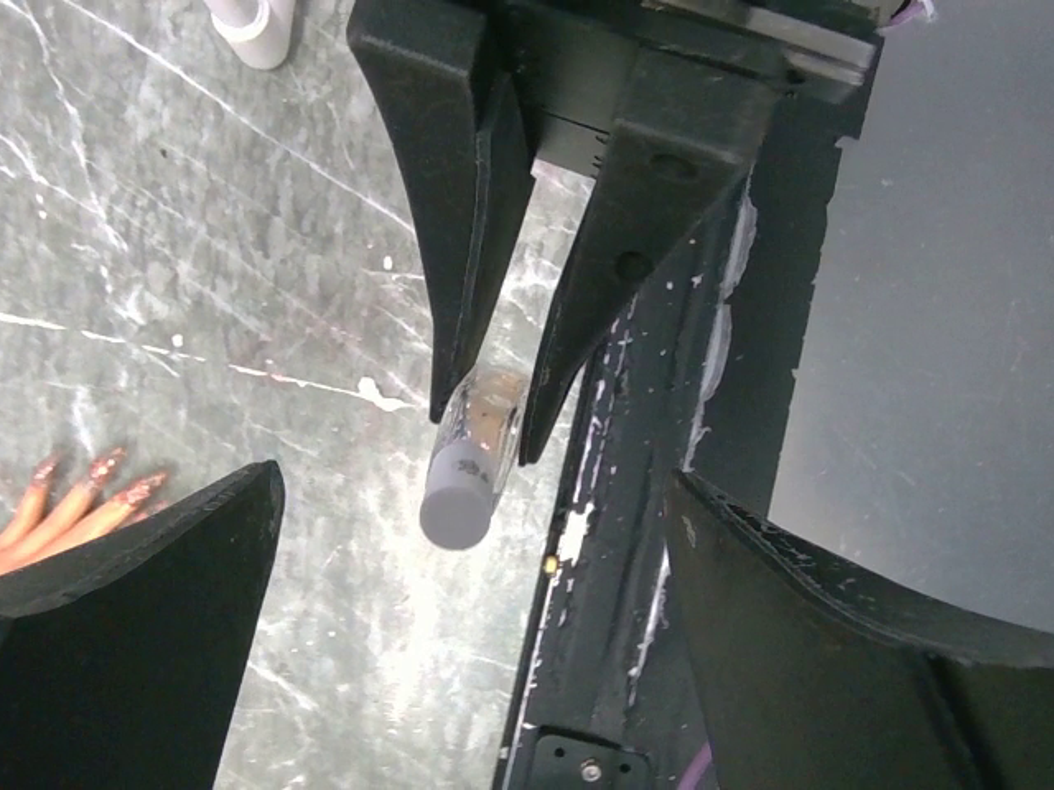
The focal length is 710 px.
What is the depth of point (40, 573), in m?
0.088
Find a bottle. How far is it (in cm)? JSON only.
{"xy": [476, 436], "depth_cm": 17.9}
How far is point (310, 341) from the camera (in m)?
0.445
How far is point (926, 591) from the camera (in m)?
0.427
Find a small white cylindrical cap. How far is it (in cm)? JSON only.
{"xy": [458, 502], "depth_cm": 16.7}
